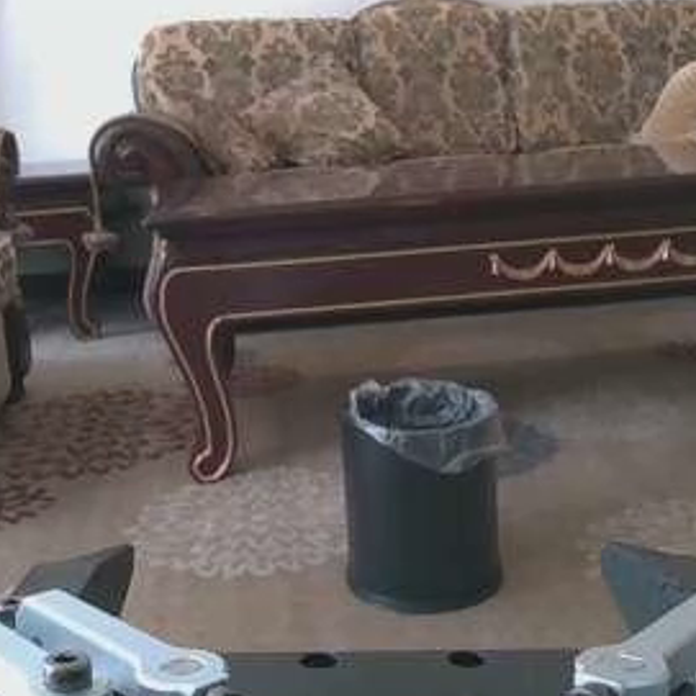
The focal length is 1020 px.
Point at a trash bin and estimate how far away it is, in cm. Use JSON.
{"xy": [422, 494], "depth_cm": 133.7}
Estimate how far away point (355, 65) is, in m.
3.518
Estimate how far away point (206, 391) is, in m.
1.876
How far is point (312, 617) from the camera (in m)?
1.389
